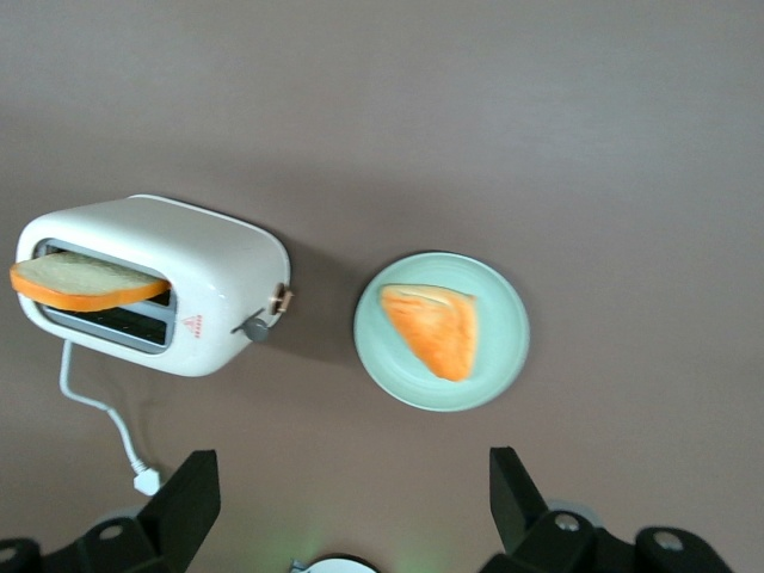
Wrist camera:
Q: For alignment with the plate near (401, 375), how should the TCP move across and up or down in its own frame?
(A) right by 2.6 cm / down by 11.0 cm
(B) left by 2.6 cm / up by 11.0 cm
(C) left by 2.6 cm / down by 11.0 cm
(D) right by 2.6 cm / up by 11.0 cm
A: (A) right by 2.6 cm / down by 11.0 cm
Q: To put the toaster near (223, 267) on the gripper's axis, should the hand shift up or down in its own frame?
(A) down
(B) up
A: (B) up
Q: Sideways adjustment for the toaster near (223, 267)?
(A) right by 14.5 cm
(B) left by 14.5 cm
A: (B) left by 14.5 cm
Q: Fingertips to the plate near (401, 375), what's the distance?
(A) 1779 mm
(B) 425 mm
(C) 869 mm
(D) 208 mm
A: (B) 425 mm
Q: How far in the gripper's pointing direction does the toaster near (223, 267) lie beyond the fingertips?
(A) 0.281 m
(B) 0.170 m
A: (A) 0.281 m
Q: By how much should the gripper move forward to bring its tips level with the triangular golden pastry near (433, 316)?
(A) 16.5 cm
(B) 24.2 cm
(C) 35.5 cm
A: (C) 35.5 cm
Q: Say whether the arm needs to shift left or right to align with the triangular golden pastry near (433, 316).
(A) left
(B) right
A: (B) right
